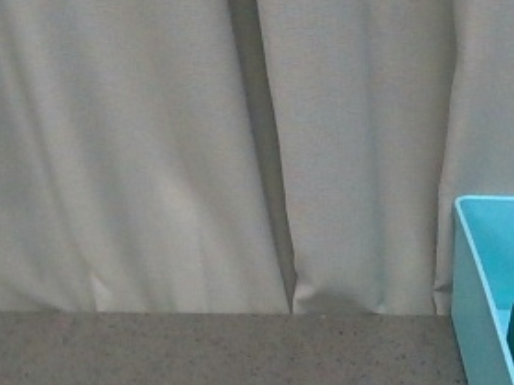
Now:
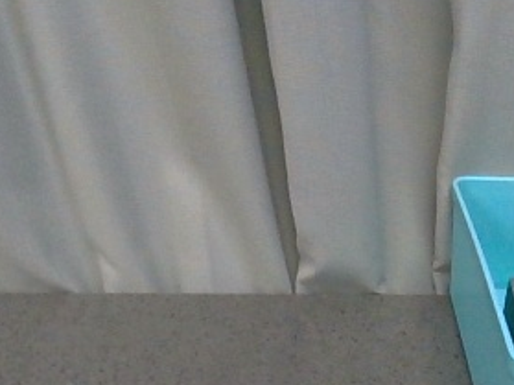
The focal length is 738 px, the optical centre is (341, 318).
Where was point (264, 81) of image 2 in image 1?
[261, 98]
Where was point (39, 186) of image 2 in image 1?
[29, 203]
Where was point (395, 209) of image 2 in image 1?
[395, 227]
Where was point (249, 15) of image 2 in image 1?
[246, 30]
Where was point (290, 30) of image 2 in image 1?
[288, 46]
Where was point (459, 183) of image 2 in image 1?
[461, 202]
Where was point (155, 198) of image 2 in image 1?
[149, 215]
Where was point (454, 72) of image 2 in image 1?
[457, 90]
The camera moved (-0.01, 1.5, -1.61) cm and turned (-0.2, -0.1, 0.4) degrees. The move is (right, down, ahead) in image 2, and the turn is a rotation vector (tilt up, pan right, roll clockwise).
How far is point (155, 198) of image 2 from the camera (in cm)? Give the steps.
Match in image 1: (149, 215)
Lens distortion: small
Without the rotation = (149, 215) rotated by (0.2, 0.1, -0.4) degrees = (150, 214)
Shift in y = 214 - 198 = 16 px
Pixels from centre = 214 - 318 = -104 px
Depth = (focal length * move down - pixels from centre * move ahead) / shift = (738 * 1.5 - (-104) * (-1.61)) / 16 = (1107 - 167.44) / 16 = 939.56 / 16 = 58.7 cm
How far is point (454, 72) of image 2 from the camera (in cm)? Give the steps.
Match in image 1: (457, 90)
Lens distortion: small
Without the rotation = (457, 90) rotated by (0.2, 0.1, -0.4) degrees = (457, 86)
Shift in y = 86 - 72 = 14 px
Pixels from centre = 86 - 318 = -232 px
Depth = (focal length * move down - pixels from centre * move ahead) / shift = (738 * 1.5 - (-232) * (-1.61)) / 14 = (1107 - 373.52) / 14 = 733.48 / 14 = 52.4 cm
